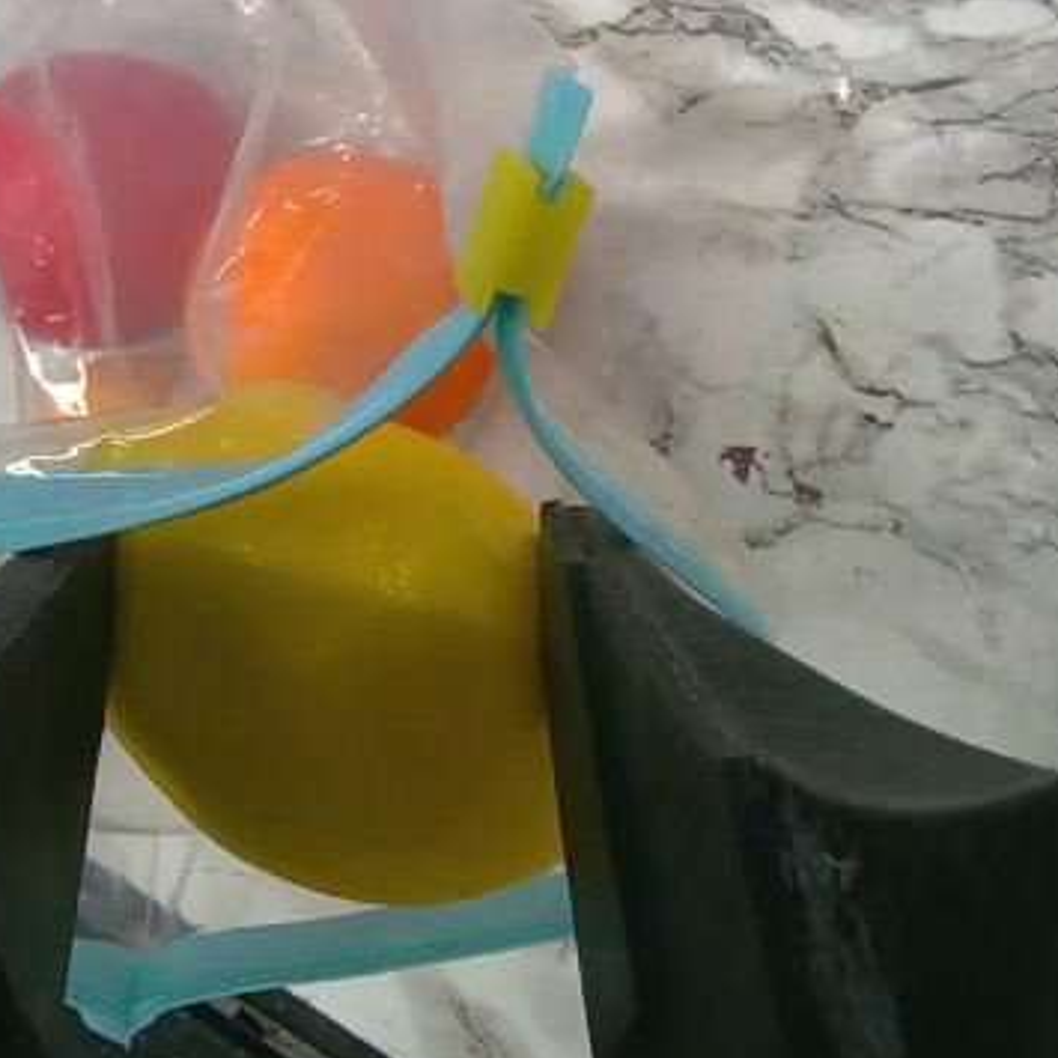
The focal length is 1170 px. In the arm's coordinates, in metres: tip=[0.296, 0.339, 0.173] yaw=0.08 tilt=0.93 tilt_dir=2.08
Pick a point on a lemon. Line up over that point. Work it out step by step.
Lemon: at (323, 689)
Spot straight below the gripper: (351, 537)
Error right in the picture ≈ 0.005 m, ignoring height (the point only appears left of the landing spot because of the viewpoint)
Error up in the picture ≈ -0.015 m
Picture right, in the arm's axes = (cos(yaw), sin(yaw)) = (cos(0.08), sin(0.08)) = (0.997, 0.080)
Picture up, in the arm's axes = (-sin(yaw), cos(yaw)) = (-0.080, 0.997)
Move = error right × picture right + error up × picture up = 0.005 × (0.997, 0.080) + (-0.015) × (-0.080, 0.997) = (0.006, -0.015) m
Goal = tip + move = (0.296, 0.339) + (0.006, -0.015) = (0.302, 0.324) m
Distance to move = √(0.006² + (-0.015)²) = 0.016 m
Lined up before moving (within 0.02 m)? 0.016 < 0.02, so yes
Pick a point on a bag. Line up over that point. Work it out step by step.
Bag: at (263, 129)
Spot straight below the gripper: (351, 537)
Error right in the picture ≈ -0.104 m
Error up in the picture ≈ 0.079 m
Picture right, in the arm's axes = (cos(yaw), sin(yaw)) = (cos(0.08), sin(0.08)) = (0.997, 0.080)
Picture up, in the arm's axes = (-sin(yaw), cos(yaw)) = (-0.080, 0.997)
Move = error right × picture right + error up × picture up = -0.104 × (0.997, 0.080) + 0.079 × (-0.080, 0.997) = (-0.110, 0.070) m
Goal = tip + move = (0.296, 0.339) + (-0.110, 0.070) = (0.186, 0.409) m
Distance to move = √((-0.110)² + 0.070²) = 0.130 m
Lined up before moving (within 0.02 m)? 0.130 ≥ 0.02, so no
